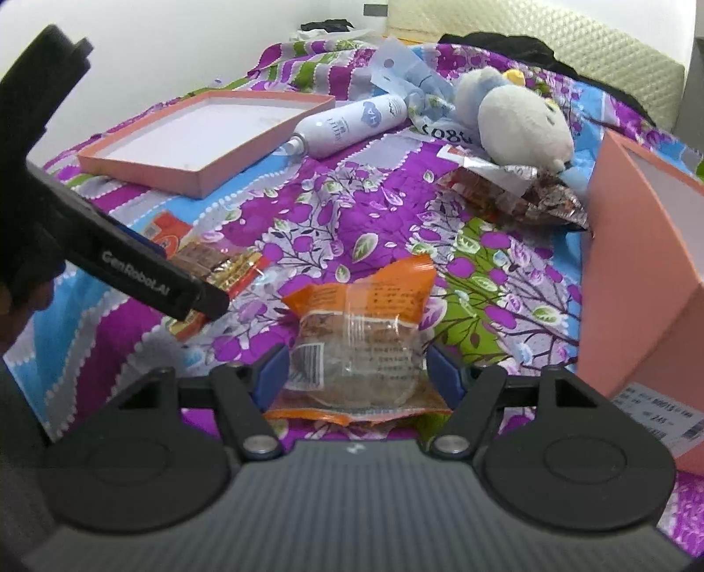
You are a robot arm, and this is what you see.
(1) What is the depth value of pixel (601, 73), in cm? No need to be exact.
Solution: Pixel (601, 73) lies at roughly 113 centimeters from the camera.
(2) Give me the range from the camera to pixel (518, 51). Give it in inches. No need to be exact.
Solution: The distance between the lens and pixel (518, 51) is 27 inches.
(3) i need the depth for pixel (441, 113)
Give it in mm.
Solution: Along the camera's viewing axis, pixel (441, 113) is 483 millimeters out.
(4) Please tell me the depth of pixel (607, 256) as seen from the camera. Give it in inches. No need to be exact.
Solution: Seen from the camera, pixel (607, 256) lies at a depth of 8 inches.
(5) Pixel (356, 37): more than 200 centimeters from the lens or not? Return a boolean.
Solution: false
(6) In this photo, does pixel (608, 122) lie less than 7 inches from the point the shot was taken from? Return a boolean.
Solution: false
